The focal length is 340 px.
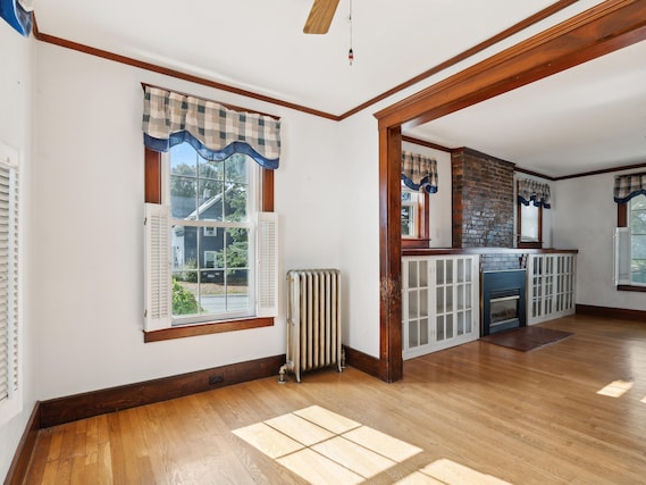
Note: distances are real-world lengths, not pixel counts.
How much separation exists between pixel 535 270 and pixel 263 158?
15.6ft

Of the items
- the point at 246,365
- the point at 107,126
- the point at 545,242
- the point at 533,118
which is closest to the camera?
the point at 107,126

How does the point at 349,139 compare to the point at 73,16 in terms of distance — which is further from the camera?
the point at 349,139

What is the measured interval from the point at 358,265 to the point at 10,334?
265 centimetres

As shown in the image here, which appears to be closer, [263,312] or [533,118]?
[263,312]

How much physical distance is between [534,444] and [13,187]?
3.08m

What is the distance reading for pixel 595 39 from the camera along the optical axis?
1810mm

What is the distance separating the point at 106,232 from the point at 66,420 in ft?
4.35

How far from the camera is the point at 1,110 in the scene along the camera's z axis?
1.52 meters

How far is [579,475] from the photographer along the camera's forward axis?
1.84 meters

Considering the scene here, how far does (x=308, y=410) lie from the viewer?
2.57m

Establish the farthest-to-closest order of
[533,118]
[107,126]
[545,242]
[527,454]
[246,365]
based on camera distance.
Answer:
[545,242] > [533,118] > [246,365] > [107,126] > [527,454]

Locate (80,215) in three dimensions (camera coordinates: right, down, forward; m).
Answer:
(-1.72, -0.19, 2.40)

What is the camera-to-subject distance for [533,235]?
20.7 ft

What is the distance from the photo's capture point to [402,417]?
247 centimetres

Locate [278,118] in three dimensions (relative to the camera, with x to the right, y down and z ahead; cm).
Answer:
(-43, -119, 326)

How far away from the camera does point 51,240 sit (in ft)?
7.55

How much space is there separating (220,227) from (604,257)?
6769mm

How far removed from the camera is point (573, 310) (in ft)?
21.0

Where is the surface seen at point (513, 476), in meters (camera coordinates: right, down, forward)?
(1.03, 1.26, 1.83)

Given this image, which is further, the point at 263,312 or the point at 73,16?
the point at 263,312

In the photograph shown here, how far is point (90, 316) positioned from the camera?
7.96 feet

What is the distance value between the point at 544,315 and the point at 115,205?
6.26 metres
